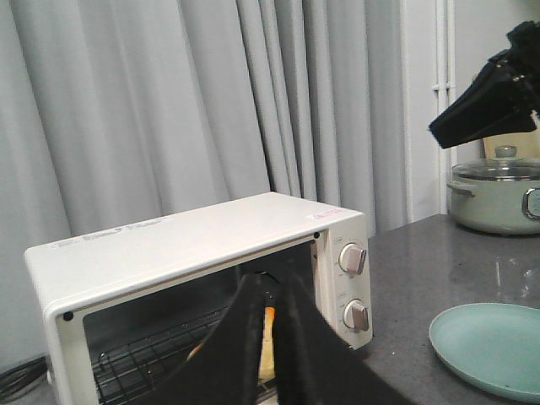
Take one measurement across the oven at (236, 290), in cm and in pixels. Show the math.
True span ≈ 33.0 cm
Opposite edges: (45, 334), (367, 261)
Apparent span = √((367 − 45)² + (334 − 261)²) = 330 px
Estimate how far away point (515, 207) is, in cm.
89.0
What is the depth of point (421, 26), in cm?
104.6
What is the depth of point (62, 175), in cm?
64.6
